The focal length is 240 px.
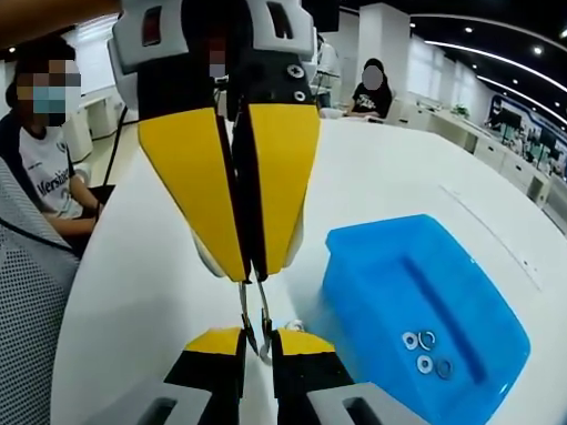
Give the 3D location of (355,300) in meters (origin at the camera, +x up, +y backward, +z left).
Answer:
(-0.053, -0.133, -0.045)

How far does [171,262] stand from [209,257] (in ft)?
0.518

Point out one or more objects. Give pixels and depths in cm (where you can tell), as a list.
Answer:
- table (150, 286): 16.4 cm
- blue container (371, 274): 19.5 cm
- tweezers (266, 325)

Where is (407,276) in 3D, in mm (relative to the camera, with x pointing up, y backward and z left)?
(-59, -196, -120)

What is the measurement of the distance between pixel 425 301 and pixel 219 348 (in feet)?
0.597

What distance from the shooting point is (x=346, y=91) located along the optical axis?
3.713 meters

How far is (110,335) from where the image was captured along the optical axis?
120 millimetres

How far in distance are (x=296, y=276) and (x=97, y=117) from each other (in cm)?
423.6

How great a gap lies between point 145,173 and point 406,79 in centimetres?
473.7

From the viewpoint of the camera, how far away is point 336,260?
151 millimetres

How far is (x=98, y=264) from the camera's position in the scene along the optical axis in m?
0.171

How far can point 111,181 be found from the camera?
5.845ft

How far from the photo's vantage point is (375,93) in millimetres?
1923

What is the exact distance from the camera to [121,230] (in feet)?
0.707

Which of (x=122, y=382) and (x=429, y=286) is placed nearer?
(x=122, y=382)

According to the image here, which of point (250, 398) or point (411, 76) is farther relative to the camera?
point (411, 76)

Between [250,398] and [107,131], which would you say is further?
[107,131]

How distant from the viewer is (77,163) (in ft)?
7.199
